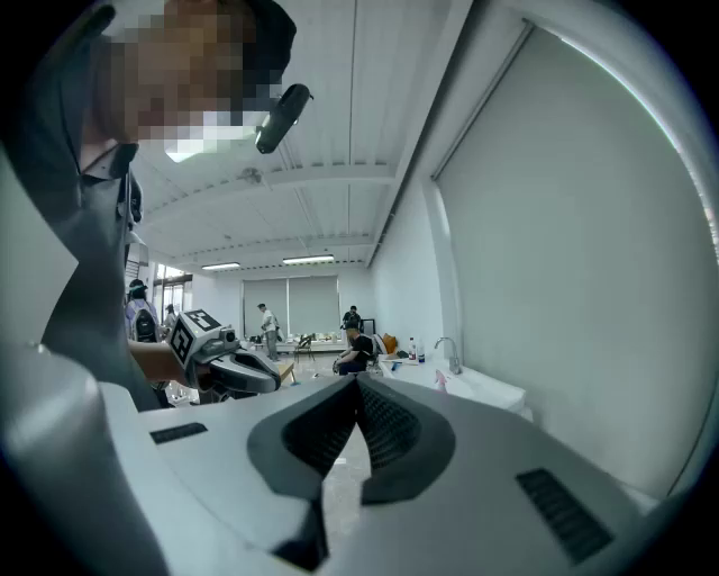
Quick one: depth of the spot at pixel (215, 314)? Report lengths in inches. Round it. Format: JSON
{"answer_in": 176}
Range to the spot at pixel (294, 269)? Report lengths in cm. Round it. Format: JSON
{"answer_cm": 485}
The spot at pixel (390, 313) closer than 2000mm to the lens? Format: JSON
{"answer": false}
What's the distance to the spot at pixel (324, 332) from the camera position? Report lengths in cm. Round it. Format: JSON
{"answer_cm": 472}
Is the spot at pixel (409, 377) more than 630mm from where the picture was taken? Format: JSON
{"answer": true}
